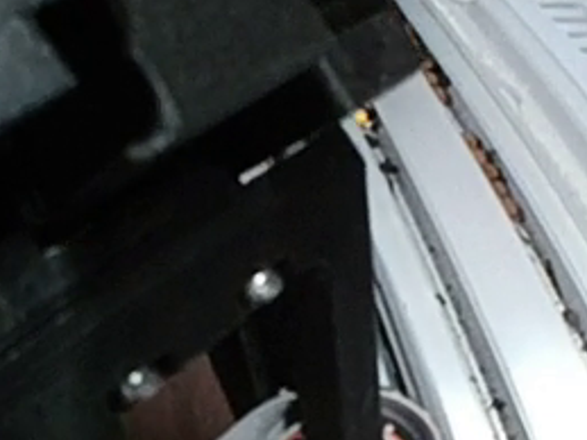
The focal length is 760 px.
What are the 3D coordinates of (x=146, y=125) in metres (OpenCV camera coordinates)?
(-0.013, -0.008, 0.065)

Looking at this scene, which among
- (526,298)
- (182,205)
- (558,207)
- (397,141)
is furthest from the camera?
(397,141)

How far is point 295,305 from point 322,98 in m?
0.040

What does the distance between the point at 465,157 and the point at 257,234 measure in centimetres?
14.6

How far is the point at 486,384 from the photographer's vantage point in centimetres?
17.6

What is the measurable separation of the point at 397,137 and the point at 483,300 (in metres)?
0.069

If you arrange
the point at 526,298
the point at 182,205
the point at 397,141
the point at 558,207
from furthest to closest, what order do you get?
the point at 397,141 → the point at 558,207 → the point at 526,298 → the point at 182,205

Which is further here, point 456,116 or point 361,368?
point 456,116

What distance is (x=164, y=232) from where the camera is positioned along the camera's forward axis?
90mm

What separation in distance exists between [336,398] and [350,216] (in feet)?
0.087

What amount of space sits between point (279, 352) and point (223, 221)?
32 mm

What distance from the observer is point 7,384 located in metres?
0.076

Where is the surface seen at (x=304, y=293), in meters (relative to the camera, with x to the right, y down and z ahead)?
(0.002, 0.011, 0.111)

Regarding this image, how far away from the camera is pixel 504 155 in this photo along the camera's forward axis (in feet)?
0.760

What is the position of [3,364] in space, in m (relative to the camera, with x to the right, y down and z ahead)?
(-0.031, 0.015, 0.077)

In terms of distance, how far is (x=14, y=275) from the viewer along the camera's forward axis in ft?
0.259

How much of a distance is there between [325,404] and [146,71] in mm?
65

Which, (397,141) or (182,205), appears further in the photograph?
(397,141)

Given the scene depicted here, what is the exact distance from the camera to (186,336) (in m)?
0.092

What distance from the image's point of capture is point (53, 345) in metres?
0.080

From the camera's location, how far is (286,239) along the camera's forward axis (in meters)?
0.101

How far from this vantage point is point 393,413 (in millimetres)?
131
